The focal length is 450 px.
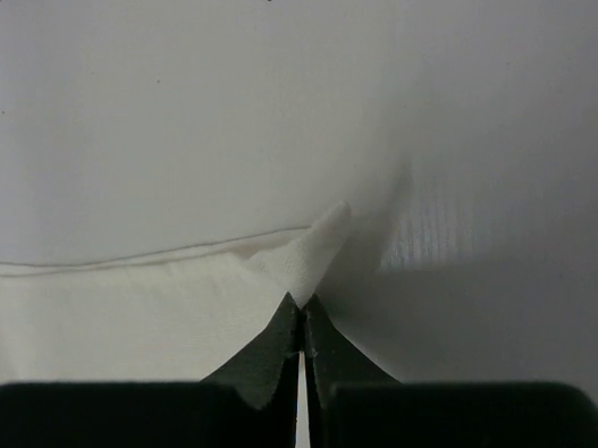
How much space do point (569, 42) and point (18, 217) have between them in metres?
0.335

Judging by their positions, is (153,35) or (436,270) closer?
(436,270)

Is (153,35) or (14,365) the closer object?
(153,35)

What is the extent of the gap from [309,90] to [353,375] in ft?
0.304

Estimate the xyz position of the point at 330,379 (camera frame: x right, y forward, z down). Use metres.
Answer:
(0.005, 0.075, 0.027)

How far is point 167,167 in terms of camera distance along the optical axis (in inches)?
7.55

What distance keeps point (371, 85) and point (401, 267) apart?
0.052 metres

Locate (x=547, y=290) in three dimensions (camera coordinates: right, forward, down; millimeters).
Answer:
(58, 102, 16)

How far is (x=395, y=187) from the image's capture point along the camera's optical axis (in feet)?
0.409

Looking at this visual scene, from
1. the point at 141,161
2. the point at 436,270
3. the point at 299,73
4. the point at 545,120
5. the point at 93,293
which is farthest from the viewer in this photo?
the point at 93,293

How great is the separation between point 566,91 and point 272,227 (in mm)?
96

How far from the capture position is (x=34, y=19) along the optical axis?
0.853 feet

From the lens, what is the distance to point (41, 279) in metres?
0.295

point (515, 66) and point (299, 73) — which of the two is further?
point (299, 73)

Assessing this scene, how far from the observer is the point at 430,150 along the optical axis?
0.384 ft

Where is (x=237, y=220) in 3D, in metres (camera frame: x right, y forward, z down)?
(-0.023, 0.168, -0.001)

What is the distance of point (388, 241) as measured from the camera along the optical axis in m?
0.128

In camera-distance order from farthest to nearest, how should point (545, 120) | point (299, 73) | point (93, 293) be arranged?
point (93, 293)
point (299, 73)
point (545, 120)

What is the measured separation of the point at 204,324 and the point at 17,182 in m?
0.205

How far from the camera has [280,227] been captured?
0.154 metres

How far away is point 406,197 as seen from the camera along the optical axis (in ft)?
0.402

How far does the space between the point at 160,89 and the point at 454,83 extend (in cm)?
12.7

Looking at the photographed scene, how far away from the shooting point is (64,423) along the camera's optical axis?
0.104 feet
